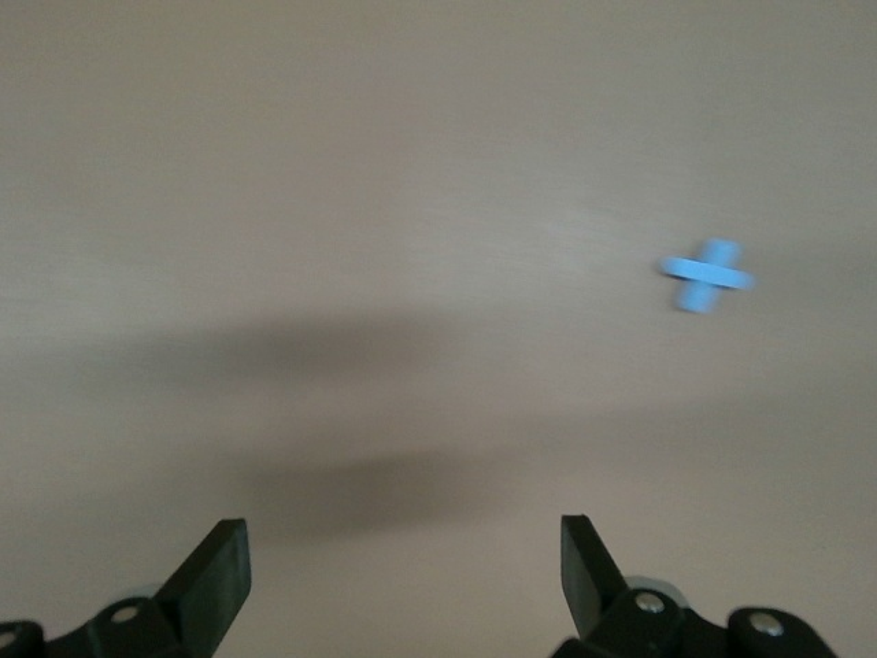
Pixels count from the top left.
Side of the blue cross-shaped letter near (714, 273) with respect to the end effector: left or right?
right
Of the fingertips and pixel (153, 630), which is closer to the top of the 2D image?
the fingertips
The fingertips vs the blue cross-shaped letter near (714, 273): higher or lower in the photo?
lower
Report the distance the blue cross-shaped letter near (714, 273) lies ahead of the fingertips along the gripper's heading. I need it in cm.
approx. 10.0 cm
